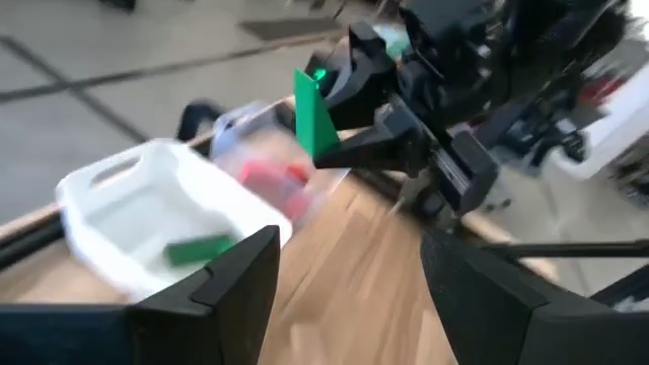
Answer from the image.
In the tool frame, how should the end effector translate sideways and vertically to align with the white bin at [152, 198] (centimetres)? Move 23.0 centimetres to the left and 9.9 centimetres down.
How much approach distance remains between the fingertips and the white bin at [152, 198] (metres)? Roughly 0.283 metres.
